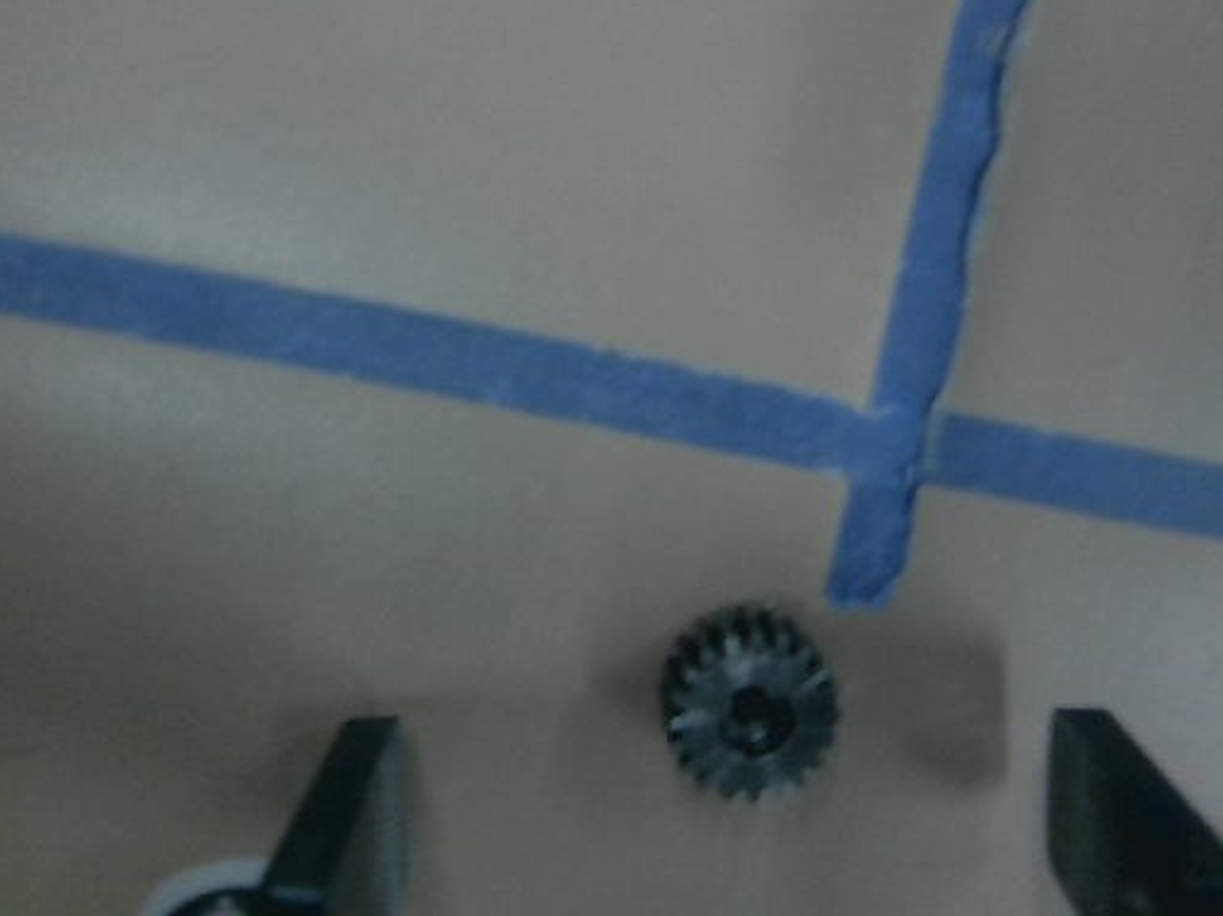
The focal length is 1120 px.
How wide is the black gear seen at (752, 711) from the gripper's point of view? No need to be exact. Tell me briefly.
About 2 cm.
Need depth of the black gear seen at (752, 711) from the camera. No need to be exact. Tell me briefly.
15 cm or so.
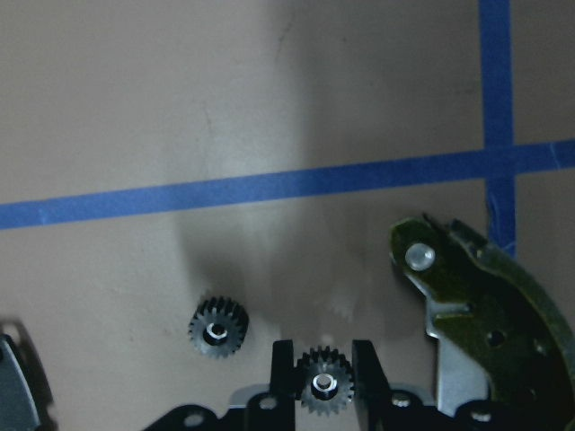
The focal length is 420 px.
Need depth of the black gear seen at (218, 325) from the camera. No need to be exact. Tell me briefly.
16 cm or so.
